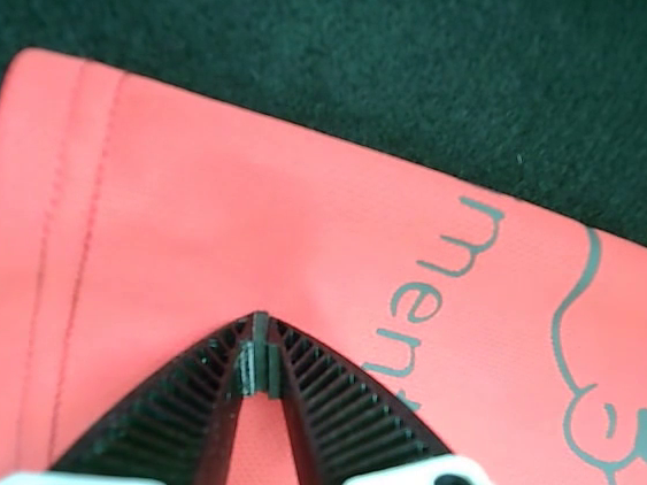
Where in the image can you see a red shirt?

column 300, row 231

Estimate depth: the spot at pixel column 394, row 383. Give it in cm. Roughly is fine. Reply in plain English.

14 centimeters, roughly.

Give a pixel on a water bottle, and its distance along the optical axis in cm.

This photo doesn't show any water bottle.

